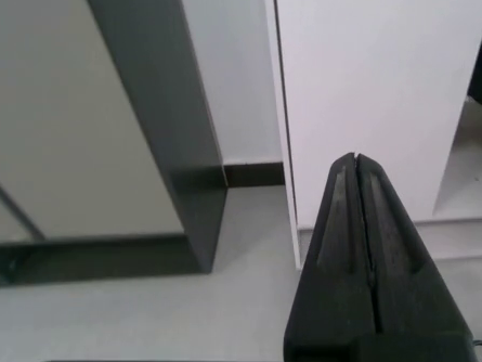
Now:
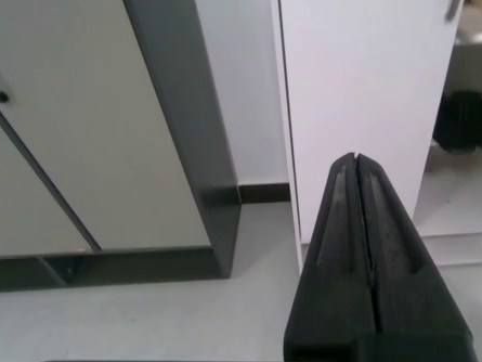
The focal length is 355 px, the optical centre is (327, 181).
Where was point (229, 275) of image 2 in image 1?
[210, 269]
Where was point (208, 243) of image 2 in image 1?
[180, 229]
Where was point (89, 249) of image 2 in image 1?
[28, 238]
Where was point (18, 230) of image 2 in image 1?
out of view
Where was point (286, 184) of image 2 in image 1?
[280, 164]
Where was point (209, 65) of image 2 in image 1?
[182, 9]
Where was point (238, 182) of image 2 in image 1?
[223, 161]
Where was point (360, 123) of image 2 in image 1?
[375, 60]
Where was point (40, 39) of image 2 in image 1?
out of view
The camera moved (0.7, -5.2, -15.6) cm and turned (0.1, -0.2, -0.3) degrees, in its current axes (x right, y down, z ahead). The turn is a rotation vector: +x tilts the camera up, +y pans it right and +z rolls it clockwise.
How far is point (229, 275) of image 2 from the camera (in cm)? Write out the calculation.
Same point in image 1: (210, 269)
Lens distortion: small
Corrected for the turn = (210, 269) rotated by (-0.1, 0.2, 0.3) degrees = (211, 269)
Shift in x = 211 - 229 = -18 px
Pixels from centre = 211 - 327 = -116 px
Depth = (focal length * move right - pixels from centre * move ahead) / shift = (355 * 0.7 - (-116) * (-15.6)) / (-18) = (248.5 - 1809.6) / (-18) = -1561.1 / (-18) = 86.7 cm
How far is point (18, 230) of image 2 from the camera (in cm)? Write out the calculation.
Same point in image 1: out of view, so can't triangulate
Depth ≈ 70.0 cm
